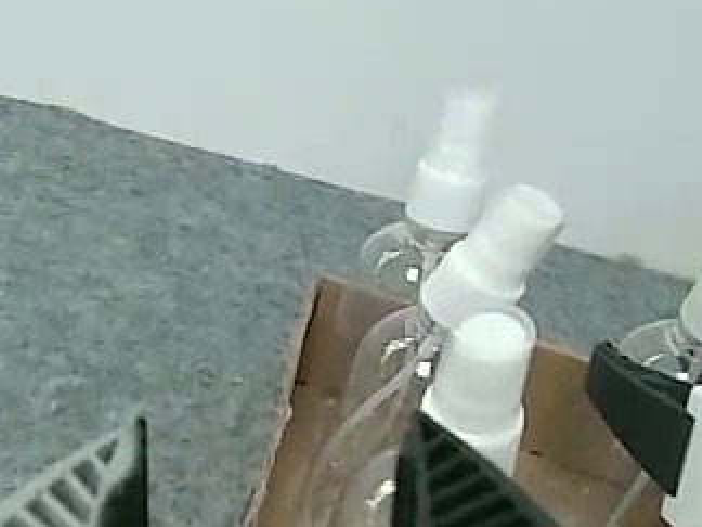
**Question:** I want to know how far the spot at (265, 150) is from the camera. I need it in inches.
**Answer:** Approximately 20.0 inches.

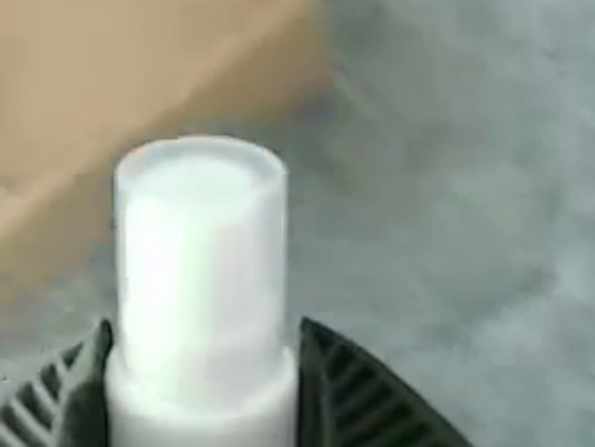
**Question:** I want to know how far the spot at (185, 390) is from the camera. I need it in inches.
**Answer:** Approximately 4.3 inches.

